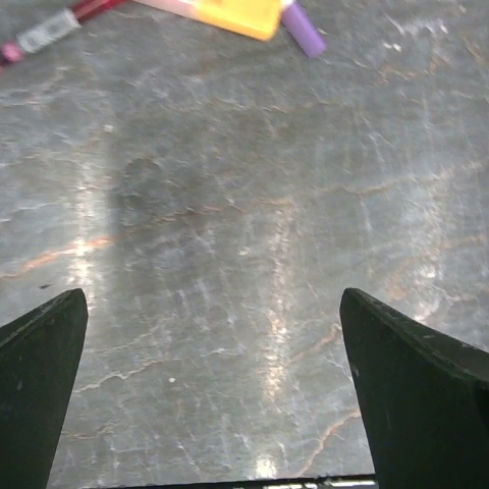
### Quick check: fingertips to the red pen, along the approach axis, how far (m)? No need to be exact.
0.14 meters

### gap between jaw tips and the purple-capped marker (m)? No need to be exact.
0.17 meters

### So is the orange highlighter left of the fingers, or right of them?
Right

